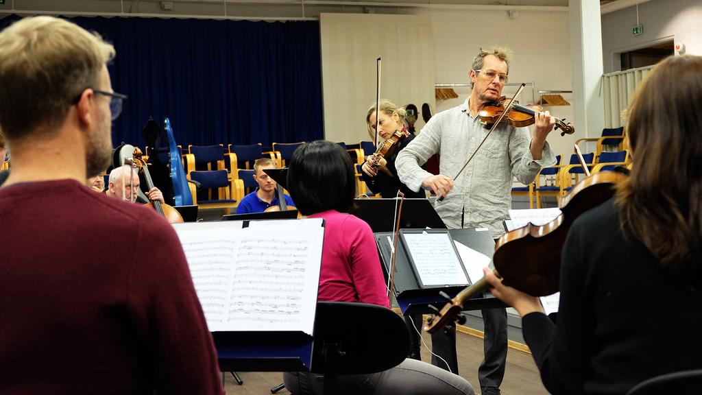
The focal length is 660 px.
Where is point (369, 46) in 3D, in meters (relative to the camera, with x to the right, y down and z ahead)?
(0.35, -2.88, 12.69)

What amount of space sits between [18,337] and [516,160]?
8.13ft

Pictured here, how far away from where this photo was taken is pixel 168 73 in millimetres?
11961

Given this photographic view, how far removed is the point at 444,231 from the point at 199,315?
176 centimetres

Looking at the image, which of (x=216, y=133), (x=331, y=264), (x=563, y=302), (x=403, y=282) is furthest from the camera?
(x=216, y=133)

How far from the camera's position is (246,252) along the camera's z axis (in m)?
1.79

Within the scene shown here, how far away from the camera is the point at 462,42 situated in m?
13.5

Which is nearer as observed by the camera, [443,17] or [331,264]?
[331,264]

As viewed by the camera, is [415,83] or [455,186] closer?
[455,186]

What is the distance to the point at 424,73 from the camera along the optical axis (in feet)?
42.4

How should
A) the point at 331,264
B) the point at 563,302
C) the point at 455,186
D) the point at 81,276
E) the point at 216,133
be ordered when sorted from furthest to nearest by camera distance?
the point at 216,133 → the point at 455,186 → the point at 331,264 → the point at 563,302 → the point at 81,276

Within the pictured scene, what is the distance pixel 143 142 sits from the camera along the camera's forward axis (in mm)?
11547

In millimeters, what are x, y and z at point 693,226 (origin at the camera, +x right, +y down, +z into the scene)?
(544, 46, 1052)

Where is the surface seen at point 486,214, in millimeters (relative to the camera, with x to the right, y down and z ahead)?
(611, 79, 2986)

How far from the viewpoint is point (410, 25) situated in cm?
1292

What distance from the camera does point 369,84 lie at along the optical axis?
41.9 feet

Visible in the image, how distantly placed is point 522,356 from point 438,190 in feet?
5.31

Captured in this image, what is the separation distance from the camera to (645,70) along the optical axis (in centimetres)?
1021

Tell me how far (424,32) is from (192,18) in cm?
441

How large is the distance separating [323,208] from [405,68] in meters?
11.1

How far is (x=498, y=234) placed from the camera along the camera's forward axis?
2928 mm

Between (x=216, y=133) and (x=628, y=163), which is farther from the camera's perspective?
(x=216, y=133)

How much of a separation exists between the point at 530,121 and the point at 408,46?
1015 cm
